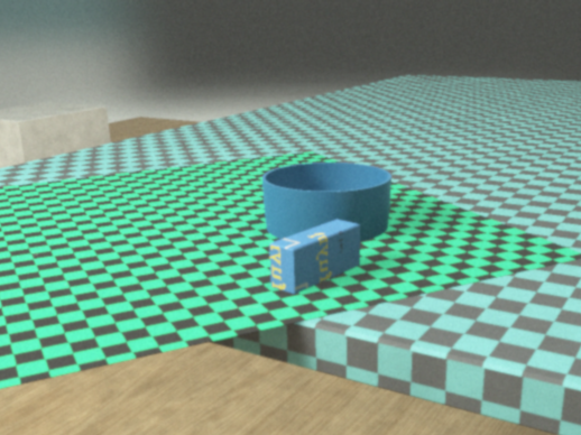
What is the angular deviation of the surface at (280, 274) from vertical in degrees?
0 deg
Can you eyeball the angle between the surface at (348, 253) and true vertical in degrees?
0 deg
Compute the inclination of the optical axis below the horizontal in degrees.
16 deg
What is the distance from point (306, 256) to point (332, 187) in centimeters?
17.9 cm
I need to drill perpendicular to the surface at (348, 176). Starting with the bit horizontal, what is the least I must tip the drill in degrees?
1 deg
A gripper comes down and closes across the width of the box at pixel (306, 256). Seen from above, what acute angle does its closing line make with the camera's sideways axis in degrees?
43 deg
